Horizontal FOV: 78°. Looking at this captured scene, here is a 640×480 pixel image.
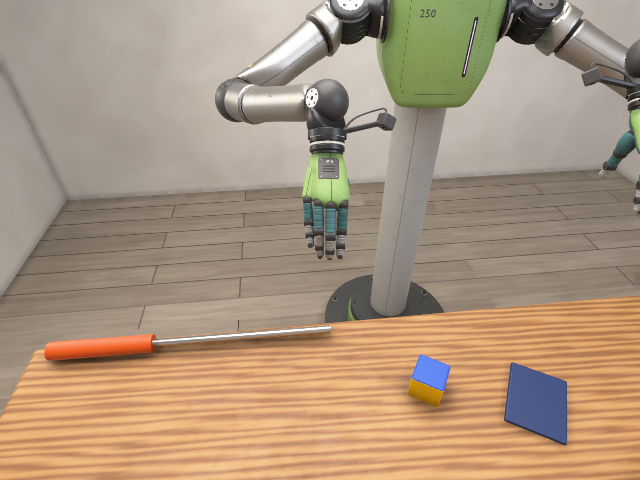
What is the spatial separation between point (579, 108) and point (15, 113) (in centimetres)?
333.0

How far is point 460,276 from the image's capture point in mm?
2021

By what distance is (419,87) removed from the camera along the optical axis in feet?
3.29

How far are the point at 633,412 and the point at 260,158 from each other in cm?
220.0

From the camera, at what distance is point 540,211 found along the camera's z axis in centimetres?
246.5

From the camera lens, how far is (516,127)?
101.75 inches

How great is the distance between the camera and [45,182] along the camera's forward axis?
2333 mm

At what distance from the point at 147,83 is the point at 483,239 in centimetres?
205.9

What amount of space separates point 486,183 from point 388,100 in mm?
928

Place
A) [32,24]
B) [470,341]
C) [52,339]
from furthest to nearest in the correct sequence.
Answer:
[32,24] > [52,339] > [470,341]

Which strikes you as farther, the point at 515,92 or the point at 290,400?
the point at 515,92

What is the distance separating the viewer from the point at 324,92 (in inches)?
24.90

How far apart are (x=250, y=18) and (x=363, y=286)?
146.7 centimetres

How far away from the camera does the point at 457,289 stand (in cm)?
195.1

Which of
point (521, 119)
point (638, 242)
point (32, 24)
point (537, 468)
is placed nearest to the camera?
point (537, 468)

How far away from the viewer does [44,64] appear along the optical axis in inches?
80.42

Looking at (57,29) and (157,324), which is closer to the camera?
(157,324)

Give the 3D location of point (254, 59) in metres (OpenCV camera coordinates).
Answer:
(-0.355, -0.978, 2.142)

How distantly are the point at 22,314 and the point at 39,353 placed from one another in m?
1.31

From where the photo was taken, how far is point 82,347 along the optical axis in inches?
30.42

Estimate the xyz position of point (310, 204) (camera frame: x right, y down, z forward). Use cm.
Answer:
(-1.5, -5.8, 64.3)

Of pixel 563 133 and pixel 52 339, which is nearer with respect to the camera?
pixel 52 339

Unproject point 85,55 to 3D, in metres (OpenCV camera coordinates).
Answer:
(-1.209, -0.951, 2.038)
